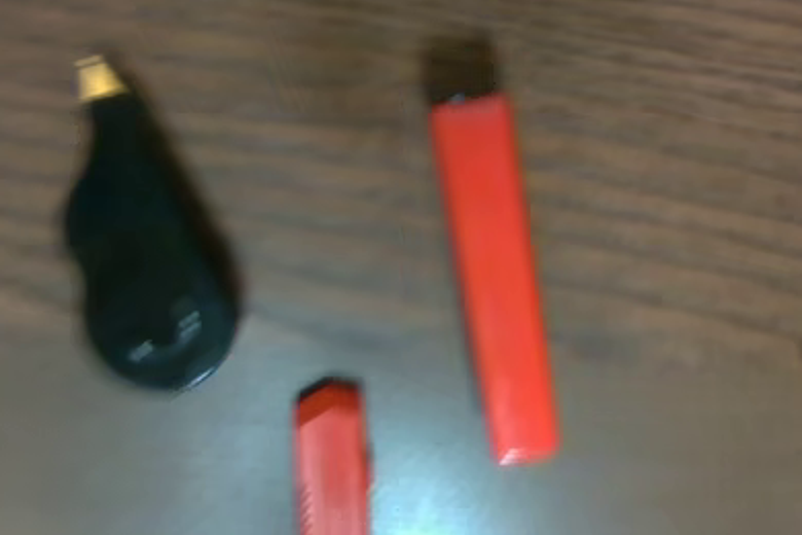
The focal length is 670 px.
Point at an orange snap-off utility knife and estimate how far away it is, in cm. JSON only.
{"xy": [469, 103], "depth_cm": 17.7}
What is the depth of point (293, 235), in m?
0.212
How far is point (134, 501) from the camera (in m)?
0.236
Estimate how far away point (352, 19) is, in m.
0.195
